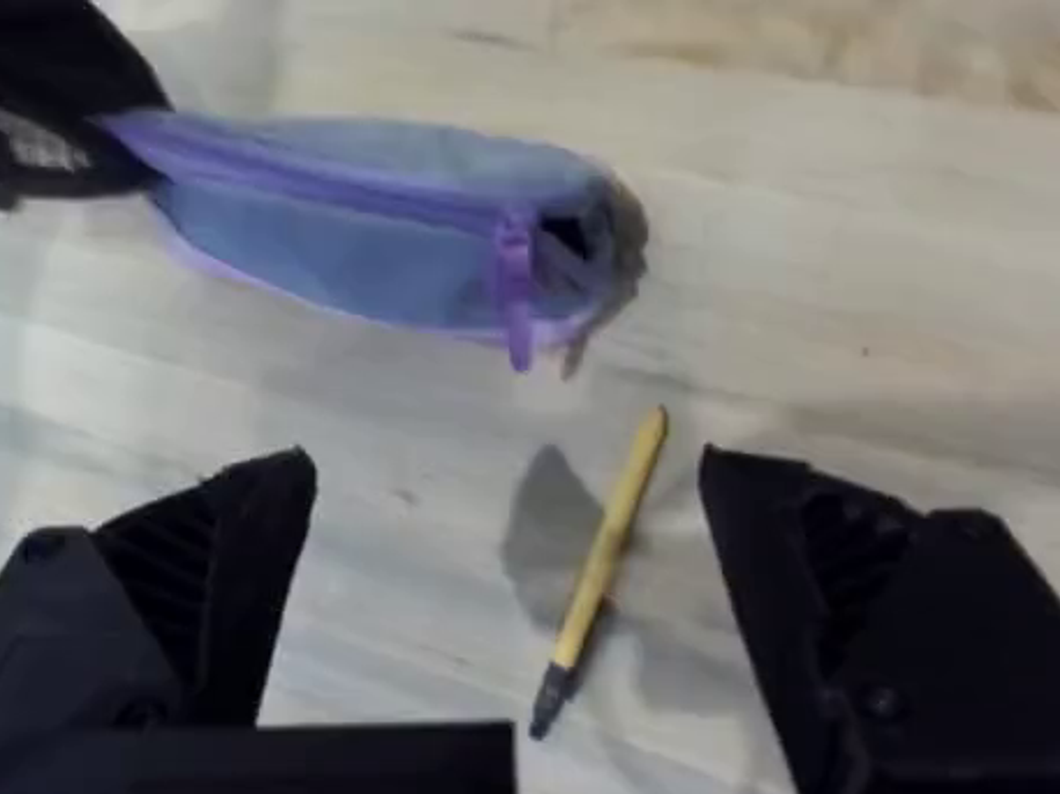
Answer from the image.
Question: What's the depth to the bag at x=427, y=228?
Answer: 29.2 cm

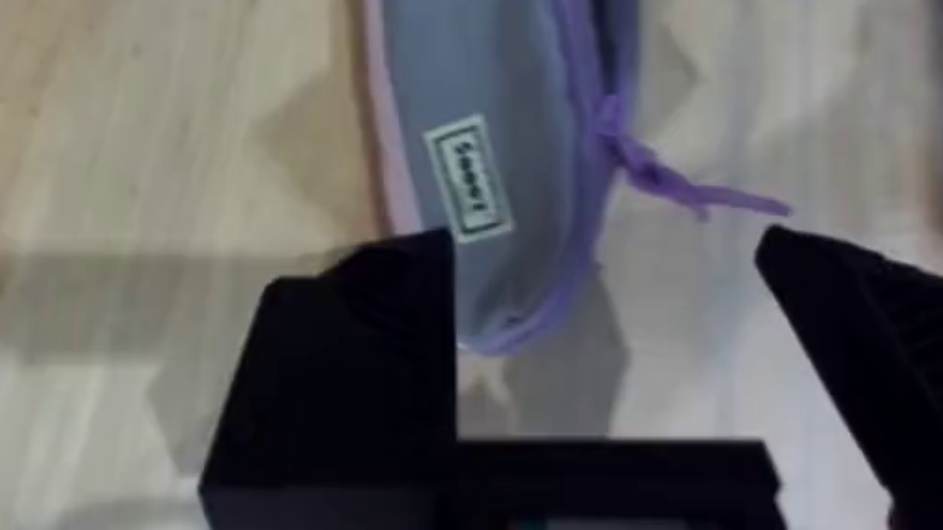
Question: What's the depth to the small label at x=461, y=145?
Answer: 21.8 cm

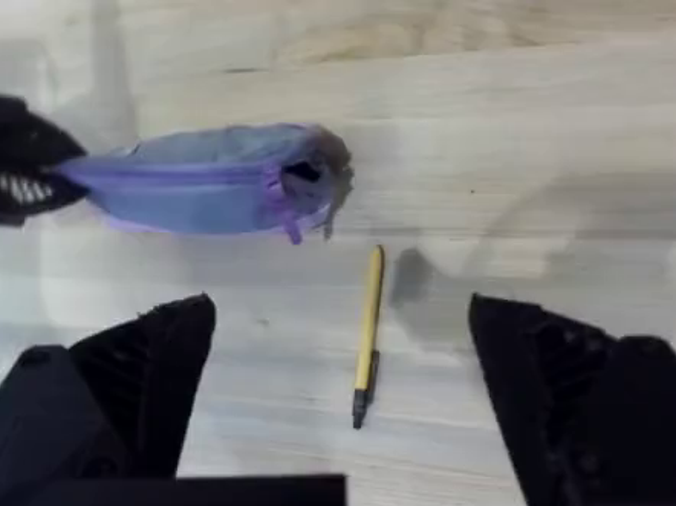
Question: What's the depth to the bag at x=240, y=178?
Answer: 36.7 cm

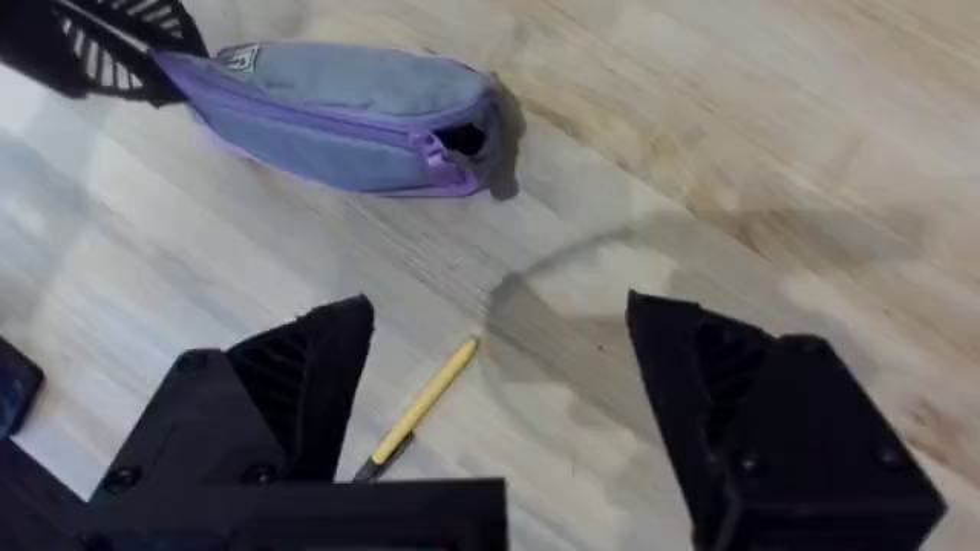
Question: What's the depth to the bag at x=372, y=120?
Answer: 28.5 cm

